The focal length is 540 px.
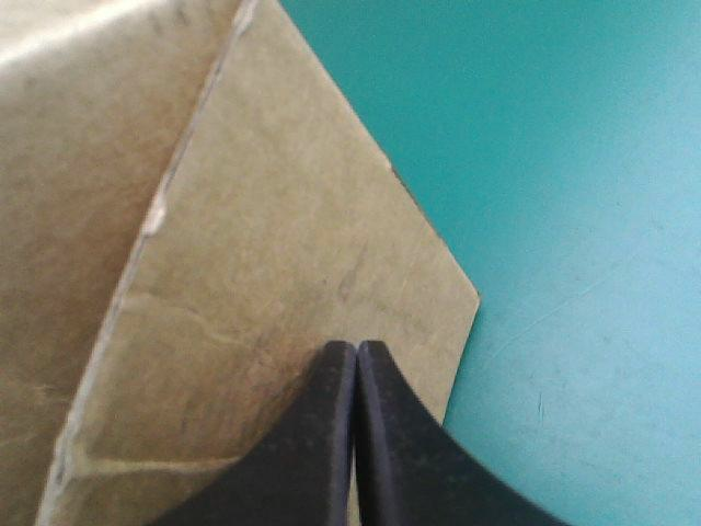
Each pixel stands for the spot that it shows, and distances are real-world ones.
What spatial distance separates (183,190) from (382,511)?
0.053 metres

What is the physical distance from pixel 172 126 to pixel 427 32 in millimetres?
270

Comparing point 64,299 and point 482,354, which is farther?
point 482,354

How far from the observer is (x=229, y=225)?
0.093m

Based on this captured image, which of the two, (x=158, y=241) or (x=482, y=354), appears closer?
(x=158, y=241)

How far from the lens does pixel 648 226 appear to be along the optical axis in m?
0.234

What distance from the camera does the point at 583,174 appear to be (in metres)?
0.253

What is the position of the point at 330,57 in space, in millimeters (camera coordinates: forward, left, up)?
(338, 12, 112)

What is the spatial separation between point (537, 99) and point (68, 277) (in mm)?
254

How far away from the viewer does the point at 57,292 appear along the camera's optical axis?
7.6 centimetres

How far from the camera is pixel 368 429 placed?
3.46 inches

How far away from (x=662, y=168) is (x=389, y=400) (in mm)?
209

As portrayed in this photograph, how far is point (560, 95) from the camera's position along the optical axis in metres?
0.274

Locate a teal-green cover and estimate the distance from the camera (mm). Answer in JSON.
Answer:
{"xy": [571, 163], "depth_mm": 258}

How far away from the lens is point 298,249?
110 millimetres

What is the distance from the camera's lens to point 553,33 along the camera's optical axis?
0.291 meters

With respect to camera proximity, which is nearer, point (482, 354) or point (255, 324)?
point (255, 324)

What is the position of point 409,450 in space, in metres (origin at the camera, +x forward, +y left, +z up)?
(0.077, -0.008, -0.030)
